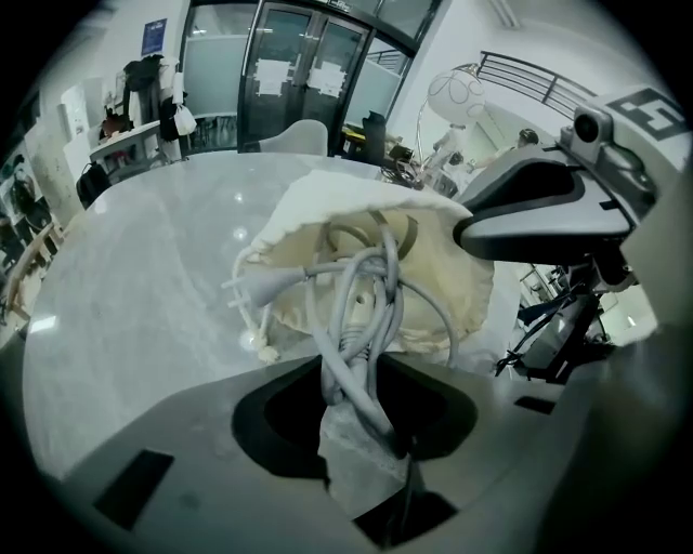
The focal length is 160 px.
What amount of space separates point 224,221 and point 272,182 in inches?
5.70

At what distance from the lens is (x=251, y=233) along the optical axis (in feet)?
0.630

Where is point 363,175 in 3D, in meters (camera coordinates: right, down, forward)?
(0.037, -0.301, 0.442)

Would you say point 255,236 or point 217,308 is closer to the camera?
point 217,308

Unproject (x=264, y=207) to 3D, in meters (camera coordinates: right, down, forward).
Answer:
(-0.135, -0.110, 0.229)

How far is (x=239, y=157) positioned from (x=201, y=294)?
0.410 meters

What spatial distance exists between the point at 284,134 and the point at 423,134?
320.3 centimetres

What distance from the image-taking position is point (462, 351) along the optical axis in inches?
7.12

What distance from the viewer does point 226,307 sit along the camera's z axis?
0.429ft

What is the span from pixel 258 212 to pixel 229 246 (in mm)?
77

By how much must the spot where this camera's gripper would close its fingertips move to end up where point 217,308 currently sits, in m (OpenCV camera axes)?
(-0.133, -0.023, 0.017)

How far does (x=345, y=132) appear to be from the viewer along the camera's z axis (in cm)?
238.4

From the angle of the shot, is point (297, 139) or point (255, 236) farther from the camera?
point (297, 139)

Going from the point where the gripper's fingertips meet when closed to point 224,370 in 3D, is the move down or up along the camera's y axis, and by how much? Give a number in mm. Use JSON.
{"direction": "down", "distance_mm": 22}

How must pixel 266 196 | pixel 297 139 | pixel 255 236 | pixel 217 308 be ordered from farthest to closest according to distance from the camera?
pixel 297 139
pixel 266 196
pixel 255 236
pixel 217 308

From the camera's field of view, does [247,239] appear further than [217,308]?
Yes

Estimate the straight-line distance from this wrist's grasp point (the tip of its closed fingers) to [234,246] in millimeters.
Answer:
185

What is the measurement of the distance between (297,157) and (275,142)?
72.8 cm

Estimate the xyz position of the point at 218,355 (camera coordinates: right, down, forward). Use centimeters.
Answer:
(-10.9, 6.5, 10.6)

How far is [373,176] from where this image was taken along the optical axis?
46.2cm

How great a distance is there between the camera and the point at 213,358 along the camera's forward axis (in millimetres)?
103

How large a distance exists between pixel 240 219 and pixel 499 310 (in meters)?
0.491

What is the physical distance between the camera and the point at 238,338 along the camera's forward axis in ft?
0.394

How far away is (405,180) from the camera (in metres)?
0.417

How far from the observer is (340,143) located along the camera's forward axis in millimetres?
2558

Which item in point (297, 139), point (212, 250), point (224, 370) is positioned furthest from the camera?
point (297, 139)
